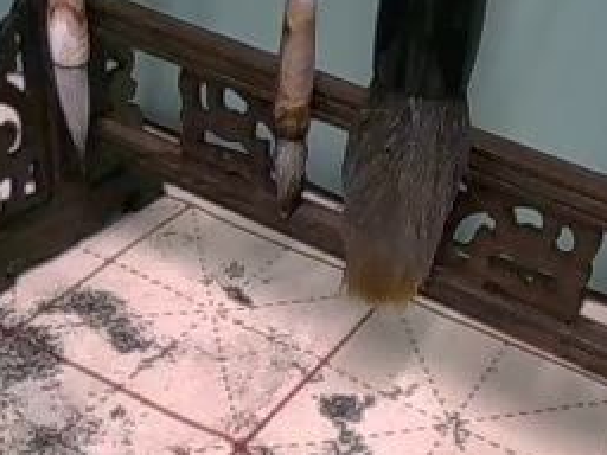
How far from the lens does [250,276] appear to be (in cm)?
36.3

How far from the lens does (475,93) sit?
369mm

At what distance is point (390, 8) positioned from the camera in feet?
0.71

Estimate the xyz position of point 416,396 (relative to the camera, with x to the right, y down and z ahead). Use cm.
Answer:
(3.8, 5.8, 31.4)

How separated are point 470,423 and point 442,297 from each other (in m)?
0.06

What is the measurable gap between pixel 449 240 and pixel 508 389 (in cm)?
7.9

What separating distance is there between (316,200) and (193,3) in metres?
0.16

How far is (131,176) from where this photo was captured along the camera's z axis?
1.252 feet

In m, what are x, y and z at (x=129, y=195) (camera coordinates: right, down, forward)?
(-0.070, -0.013, 0.386)

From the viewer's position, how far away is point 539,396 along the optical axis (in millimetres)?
317

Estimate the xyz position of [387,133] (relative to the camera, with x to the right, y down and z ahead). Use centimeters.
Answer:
(2.1, -2.3, 22.8)

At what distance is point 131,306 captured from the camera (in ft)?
1.13

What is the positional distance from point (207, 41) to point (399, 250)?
93 millimetres

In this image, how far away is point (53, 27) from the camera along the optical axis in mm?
294

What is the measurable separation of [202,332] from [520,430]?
0.380 ft

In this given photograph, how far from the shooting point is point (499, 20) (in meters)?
0.35

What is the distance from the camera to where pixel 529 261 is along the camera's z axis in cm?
25.7

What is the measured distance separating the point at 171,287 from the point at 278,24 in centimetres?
12.4
